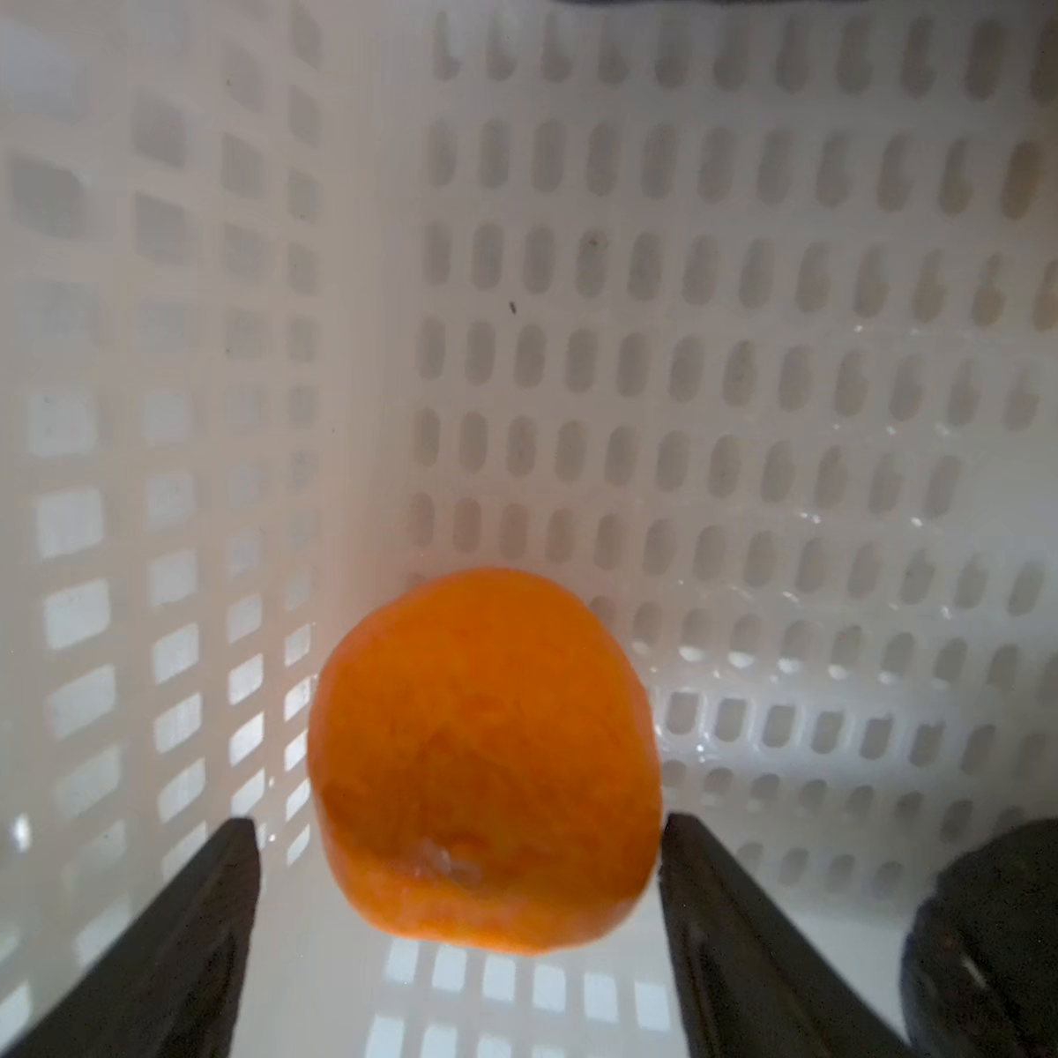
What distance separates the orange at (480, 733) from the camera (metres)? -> 0.081 metres
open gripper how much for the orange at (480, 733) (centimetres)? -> 5.2 centimetres
